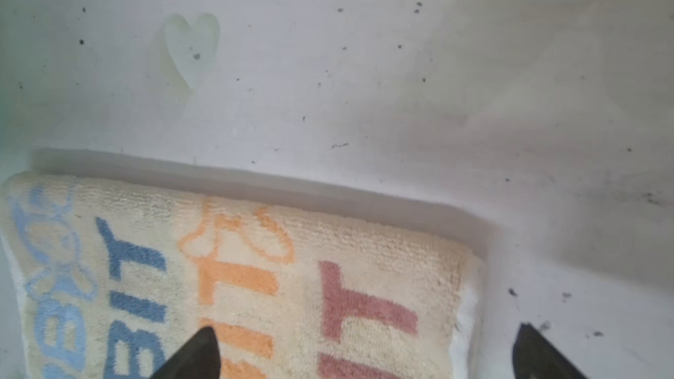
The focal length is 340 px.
For the fingers to line up with the cream towel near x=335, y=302, the hand should shift 1.1 cm to the left.
In the gripper's forward direction, the gap from the tips to the cream towel measures 3.8 cm.
